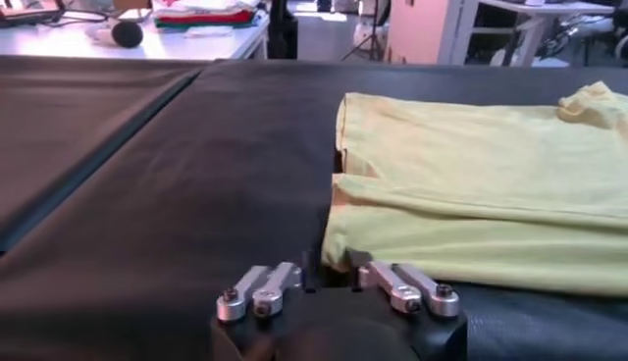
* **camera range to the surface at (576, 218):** 26.7 cm
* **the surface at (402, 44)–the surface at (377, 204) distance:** 152.3 cm
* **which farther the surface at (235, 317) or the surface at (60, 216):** the surface at (60, 216)
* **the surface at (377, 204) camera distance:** 28.9 cm
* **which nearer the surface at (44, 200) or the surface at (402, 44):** the surface at (44, 200)
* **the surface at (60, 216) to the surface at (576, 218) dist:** 44.0 cm
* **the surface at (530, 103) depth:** 49.2 cm
